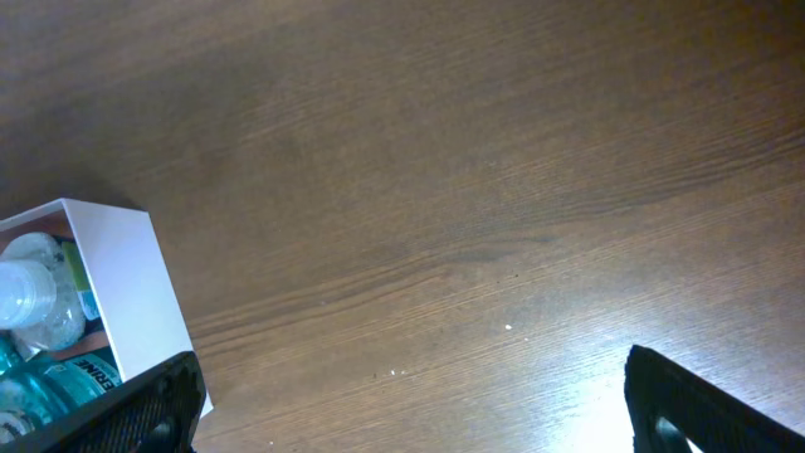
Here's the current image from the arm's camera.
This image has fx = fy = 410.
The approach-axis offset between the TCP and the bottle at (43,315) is 137 mm.
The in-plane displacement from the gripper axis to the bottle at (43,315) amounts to 227 mm to the left and 88 mm down.
